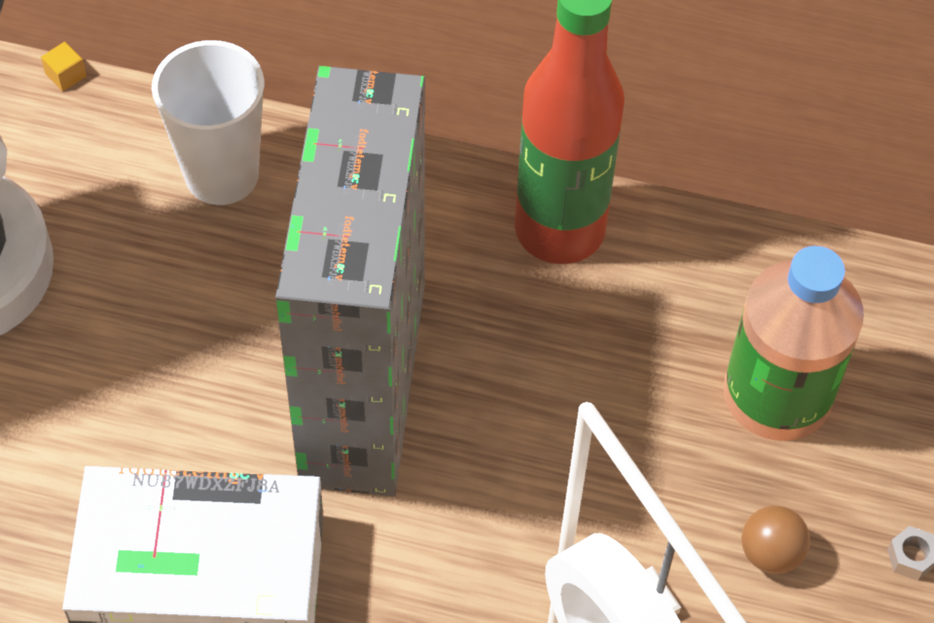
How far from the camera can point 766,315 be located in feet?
3.681

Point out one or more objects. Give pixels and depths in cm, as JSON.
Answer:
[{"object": "bottle", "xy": [793, 346], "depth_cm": 111.7}]

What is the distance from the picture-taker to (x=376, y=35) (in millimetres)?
1598

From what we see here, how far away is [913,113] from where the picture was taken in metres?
1.511

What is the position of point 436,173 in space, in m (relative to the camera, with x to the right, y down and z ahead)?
(-0.020, -0.092, 1.303)

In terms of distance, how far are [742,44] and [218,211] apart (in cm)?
45.0

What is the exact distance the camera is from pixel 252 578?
3.588 feet

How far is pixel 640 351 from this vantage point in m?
1.235

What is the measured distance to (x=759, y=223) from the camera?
4.224ft

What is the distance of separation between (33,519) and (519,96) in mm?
621

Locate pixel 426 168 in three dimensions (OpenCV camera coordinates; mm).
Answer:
(-27, -95, 1305)

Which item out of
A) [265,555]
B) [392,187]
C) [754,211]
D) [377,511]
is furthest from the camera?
[754,211]

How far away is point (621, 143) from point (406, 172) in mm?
627

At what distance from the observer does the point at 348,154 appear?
1.040m

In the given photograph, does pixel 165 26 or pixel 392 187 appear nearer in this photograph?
pixel 392 187

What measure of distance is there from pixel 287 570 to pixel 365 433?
8.9 centimetres

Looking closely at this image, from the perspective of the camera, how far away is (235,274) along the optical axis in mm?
1259

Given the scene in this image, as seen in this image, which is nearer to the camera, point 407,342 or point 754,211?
point 407,342
